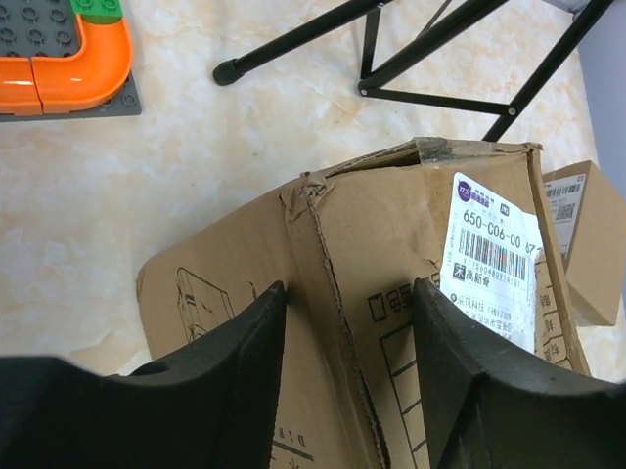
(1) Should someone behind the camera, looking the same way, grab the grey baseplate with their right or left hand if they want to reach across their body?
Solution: right
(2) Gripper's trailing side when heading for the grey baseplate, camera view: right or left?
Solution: right
